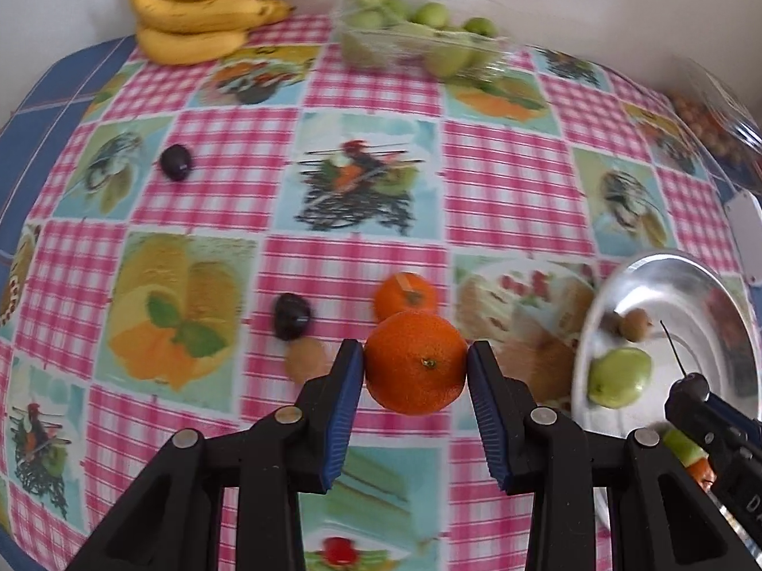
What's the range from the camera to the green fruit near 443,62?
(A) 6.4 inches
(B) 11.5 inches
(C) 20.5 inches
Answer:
B
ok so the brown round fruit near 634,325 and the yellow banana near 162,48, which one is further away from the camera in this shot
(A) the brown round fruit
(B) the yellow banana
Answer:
B
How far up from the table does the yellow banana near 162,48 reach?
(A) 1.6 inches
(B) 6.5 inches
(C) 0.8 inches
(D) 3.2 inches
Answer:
A
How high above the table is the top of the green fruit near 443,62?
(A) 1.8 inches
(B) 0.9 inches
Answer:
A
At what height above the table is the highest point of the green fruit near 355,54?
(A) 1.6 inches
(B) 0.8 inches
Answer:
A
